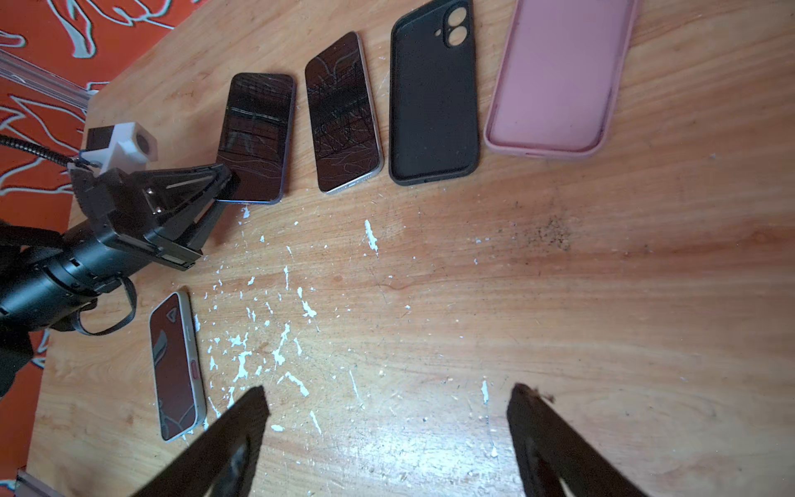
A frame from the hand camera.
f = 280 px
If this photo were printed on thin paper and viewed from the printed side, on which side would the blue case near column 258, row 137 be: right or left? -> left
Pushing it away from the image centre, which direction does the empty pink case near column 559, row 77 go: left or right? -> right
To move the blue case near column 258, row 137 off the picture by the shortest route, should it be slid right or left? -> left
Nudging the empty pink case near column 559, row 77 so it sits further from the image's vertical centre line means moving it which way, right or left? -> right
